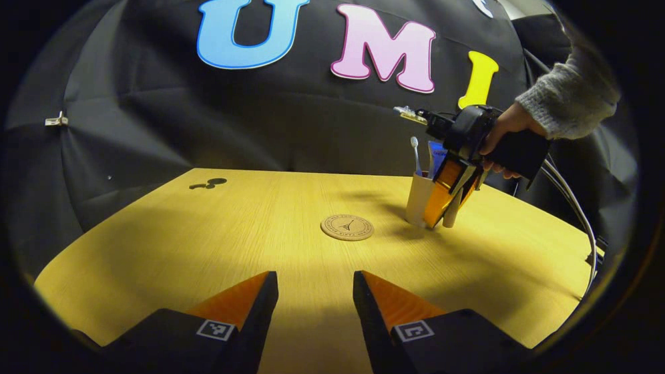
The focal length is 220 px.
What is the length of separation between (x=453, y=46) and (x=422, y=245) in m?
0.760

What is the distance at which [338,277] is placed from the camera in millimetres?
247

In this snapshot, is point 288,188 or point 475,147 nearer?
point 475,147

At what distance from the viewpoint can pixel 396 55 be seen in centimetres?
51.5

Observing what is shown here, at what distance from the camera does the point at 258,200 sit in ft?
1.491

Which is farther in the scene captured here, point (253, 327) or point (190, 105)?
point (190, 105)

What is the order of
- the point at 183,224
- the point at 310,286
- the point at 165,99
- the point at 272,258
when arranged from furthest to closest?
the point at 165,99 → the point at 183,224 → the point at 272,258 → the point at 310,286

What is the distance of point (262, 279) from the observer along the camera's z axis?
125mm

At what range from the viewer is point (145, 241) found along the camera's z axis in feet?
0.743

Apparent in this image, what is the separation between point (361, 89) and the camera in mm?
558

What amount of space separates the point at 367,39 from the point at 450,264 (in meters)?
0.654

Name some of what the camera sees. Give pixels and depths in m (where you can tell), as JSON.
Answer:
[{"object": "grey knit sleeve", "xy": [568, 98]}, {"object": "coaster", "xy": [346, 227], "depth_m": 0.377}, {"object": "cup", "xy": [418, 198], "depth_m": 0.394}]

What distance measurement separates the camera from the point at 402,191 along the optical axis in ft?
1.990

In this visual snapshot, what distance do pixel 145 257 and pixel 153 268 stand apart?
3.2cm

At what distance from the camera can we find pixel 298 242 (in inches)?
12.48

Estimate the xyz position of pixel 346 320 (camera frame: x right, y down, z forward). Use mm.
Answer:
(18, 154, 179)

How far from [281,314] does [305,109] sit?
0.558 metres

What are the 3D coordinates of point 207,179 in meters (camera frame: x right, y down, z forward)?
(-0.354, -0.022, 0.535)
